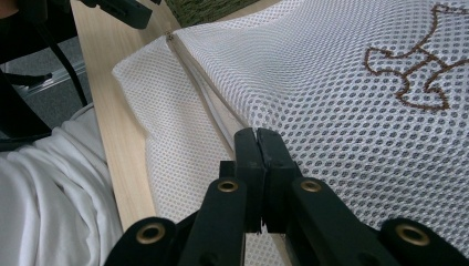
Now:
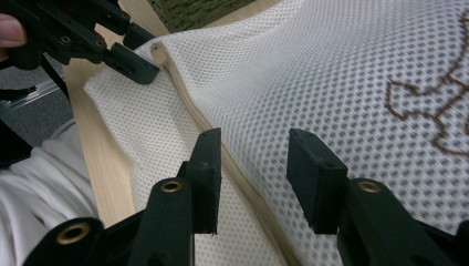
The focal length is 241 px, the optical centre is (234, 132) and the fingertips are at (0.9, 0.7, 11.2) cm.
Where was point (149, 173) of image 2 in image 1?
[161, 143]
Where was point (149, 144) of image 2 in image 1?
[163, 120]
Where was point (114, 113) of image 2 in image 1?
[135, 94]
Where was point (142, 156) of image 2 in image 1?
[156, 129]
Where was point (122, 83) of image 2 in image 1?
[142, 68]
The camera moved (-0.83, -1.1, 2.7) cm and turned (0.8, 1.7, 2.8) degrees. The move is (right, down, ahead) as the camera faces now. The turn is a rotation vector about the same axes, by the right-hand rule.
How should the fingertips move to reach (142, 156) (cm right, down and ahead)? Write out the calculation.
Match in image 1: (156, 129)
Lens distortion: small, but the parallax is too slight for a reliable depth
Depth ≈ 20.7 cm
Right of the camera = (x - centre x) × depth / focal length = (142 - 234) × 20.7 / 241 = -7.9 cm
Down from the camera = (y - centre y) × depth / focal length = (156 - 132) × 20.7 / 241 = 2.1 cm
Offset = (right, down, depth) - fingertips = (-7.9, 2.1, 20.7) - (0.9, 0.7, 11.2) = (-8.8, 1.4, 9.5) cm
Is that point where the fingertips would close? no
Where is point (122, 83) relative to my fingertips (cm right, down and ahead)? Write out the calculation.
Match in image 1: (142, 68)
Lens distortion: small
Corrected for the turn = (142, 68) rotated by (-0.8, -1.7, -2.8) degrees = (131, 76)
Disparity in x = 131 - 122 = 9 px, too small to triangulate
Depth ≈ 22.5 cm
Right of the camera = (x - centre x) × depth / focal length = (122 - 234) × 22.5 / 241 = -10.5 cm
Down from the camera = (y - centre y) × depth / focal length = (83 - 132) × 22.5 / 241 = -4.6 cm
Offset = (right, down, depth) - fingertips = (-10.5, -4.6, 22.5) - (0.9, 0.7, 11.2) = (-11.4, -5.3, 11.3) cm
Is that point where the fingertips would close? no
